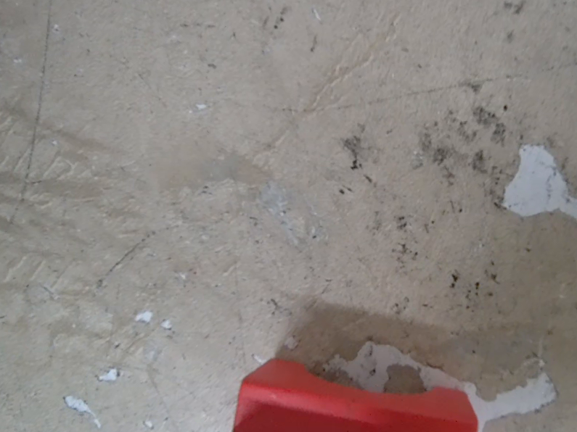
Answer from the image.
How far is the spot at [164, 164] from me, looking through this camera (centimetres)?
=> Around 16.7 cm
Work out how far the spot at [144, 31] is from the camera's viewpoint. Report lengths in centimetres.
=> Around 17.3 cm
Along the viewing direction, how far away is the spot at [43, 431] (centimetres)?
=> Around 16.9 cm
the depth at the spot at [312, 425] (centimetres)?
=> Around 11.9 cm
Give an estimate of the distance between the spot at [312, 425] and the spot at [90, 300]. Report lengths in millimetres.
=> Around 85 mm
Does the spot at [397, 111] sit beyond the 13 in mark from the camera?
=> No
